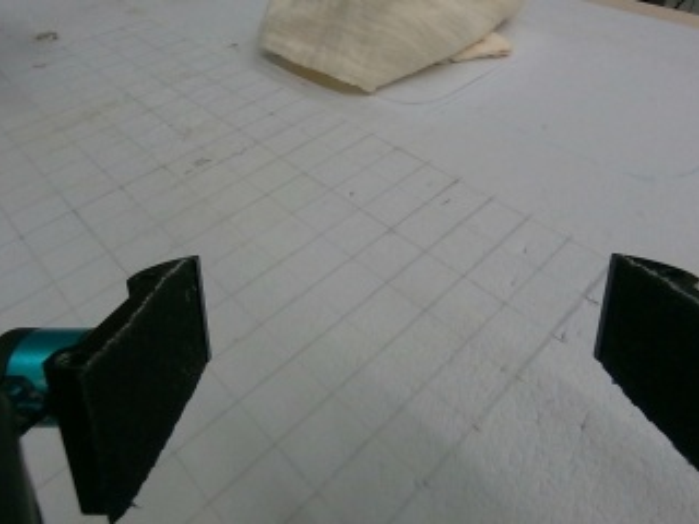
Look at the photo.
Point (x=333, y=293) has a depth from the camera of 184mm.
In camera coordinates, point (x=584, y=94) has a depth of 282mm.
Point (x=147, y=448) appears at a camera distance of 75mm.
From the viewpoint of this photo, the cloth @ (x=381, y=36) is 277mm away.
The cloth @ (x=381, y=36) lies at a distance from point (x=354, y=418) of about 223mm.
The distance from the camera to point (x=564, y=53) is 320mm.
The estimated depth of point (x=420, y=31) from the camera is 281mm.
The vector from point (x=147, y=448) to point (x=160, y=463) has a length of 77mm.
